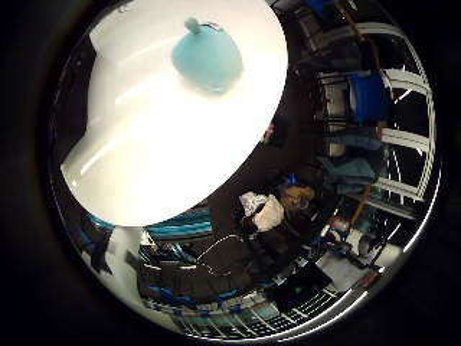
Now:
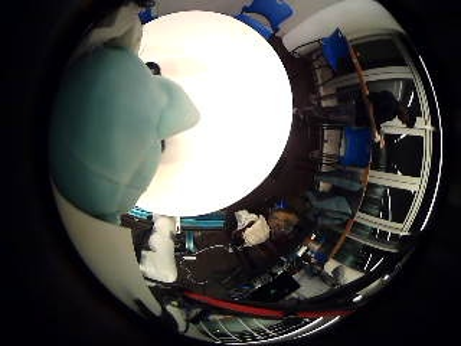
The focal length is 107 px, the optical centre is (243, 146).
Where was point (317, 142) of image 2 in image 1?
[319, 101]
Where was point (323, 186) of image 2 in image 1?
[334, 151]
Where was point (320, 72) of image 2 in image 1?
[307, 26]
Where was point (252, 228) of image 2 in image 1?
[263, 212]
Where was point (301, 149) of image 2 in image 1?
[303, 110]
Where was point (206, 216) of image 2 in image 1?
[180, 221]
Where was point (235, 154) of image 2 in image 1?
[183, 96]
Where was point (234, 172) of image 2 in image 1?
[187, 133]
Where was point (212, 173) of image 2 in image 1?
[145, 145]
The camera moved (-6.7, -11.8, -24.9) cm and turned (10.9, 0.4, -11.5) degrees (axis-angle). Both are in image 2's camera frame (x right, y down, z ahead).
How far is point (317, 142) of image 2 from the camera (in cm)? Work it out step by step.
Same point in image 1: (319, 101)
Lens distortion: too large to triangulate
Depth by eye ≈ 194.6 cm
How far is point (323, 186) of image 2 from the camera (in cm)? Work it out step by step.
Same point in image 1: (334, 151)
Lens distortion: too large to triangulate
Depth by eye ≈ 206.7 cm
